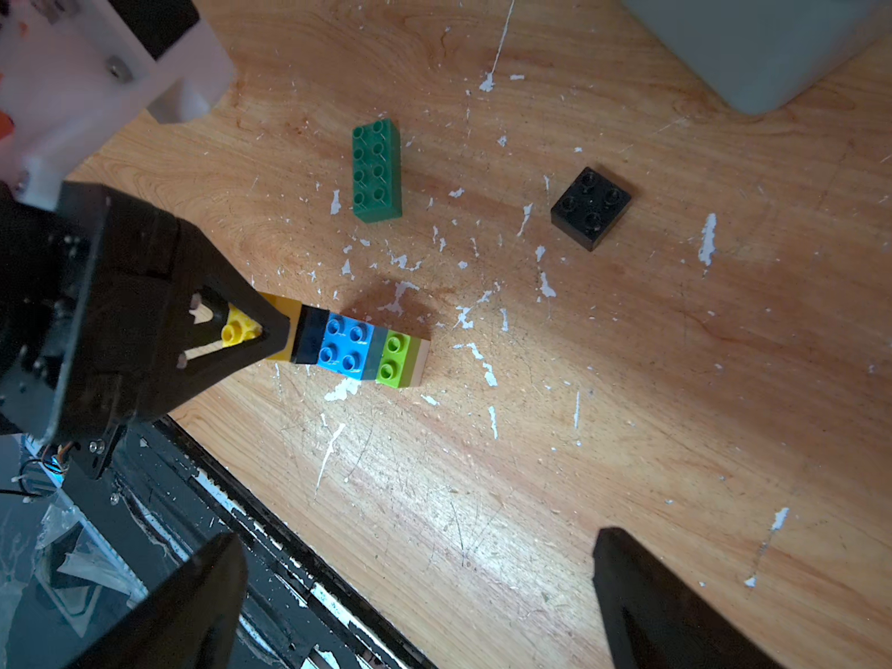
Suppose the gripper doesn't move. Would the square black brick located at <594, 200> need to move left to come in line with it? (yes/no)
yes

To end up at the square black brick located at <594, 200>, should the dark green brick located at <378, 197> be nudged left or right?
right

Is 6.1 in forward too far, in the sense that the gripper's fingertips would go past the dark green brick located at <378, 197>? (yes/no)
no

